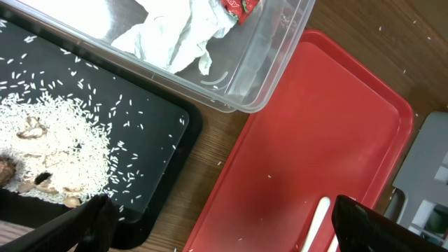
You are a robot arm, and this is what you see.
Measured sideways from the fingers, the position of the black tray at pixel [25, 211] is 220mm left.
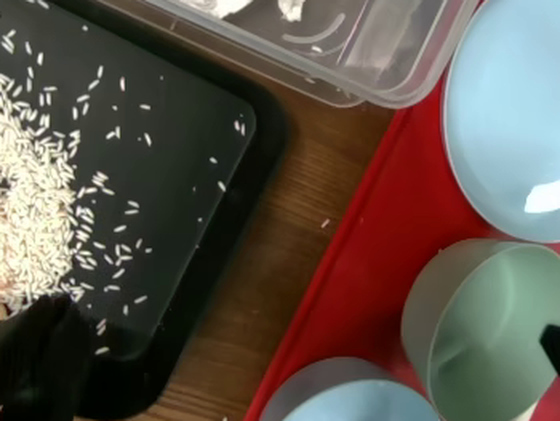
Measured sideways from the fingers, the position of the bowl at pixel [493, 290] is 109mm right.
